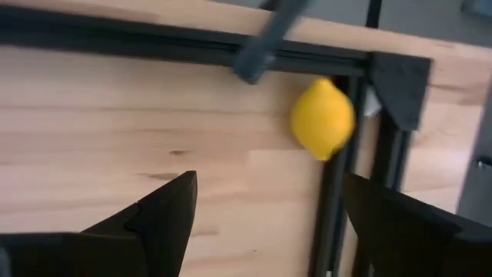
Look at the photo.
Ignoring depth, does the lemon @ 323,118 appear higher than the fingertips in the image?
yes

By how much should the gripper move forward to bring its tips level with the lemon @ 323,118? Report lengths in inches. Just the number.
3.3

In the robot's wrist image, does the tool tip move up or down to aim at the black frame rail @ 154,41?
up

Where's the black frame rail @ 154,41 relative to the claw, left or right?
left

